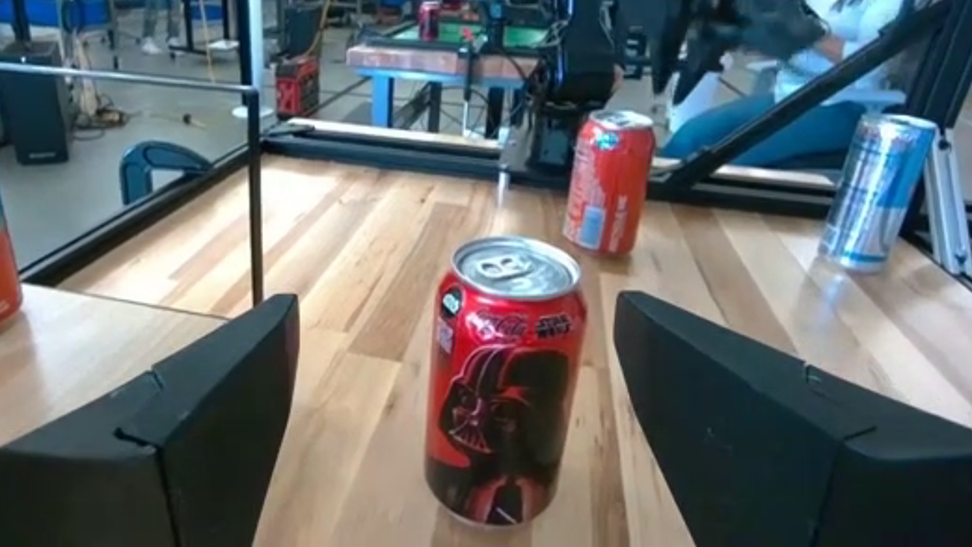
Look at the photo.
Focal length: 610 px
At a constant speed, which of the silver can @ (894,136) or the silver lid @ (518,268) would the camera reach later if heading straight for it?
A) the silver lid B) the silver can
-> B
Going to the silver can @ (894,136) after the red Coca-Cola can @ (509,326), would the gripper head right or left?
A) right B) left
-> A
I want a half-size crop that excludes the silver can @ (894,136). Which half do I discard, right or left?
A) left B) right
-> B
